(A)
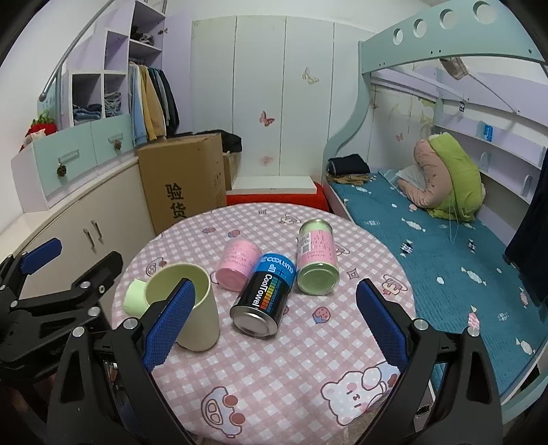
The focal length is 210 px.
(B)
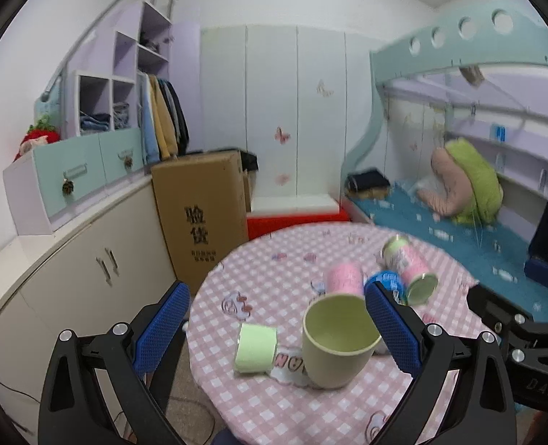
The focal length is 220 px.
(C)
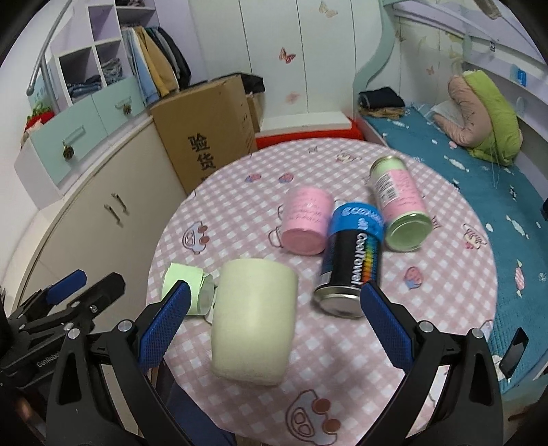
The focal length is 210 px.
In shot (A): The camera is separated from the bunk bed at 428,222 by 42.3 in.
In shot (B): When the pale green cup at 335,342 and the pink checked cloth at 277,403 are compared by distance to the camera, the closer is the pink checked cloth.
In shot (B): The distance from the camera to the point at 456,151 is 45.7 in.
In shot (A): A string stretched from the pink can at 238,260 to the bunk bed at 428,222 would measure 50.4 in.
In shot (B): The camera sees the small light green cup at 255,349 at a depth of 8.5 in.
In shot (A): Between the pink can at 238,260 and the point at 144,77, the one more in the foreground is the pink can at 238,260.
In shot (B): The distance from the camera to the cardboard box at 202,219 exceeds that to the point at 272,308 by 30.5 in.
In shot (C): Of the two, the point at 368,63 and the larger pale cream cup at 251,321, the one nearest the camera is the larger pale cream cup at 251,321.
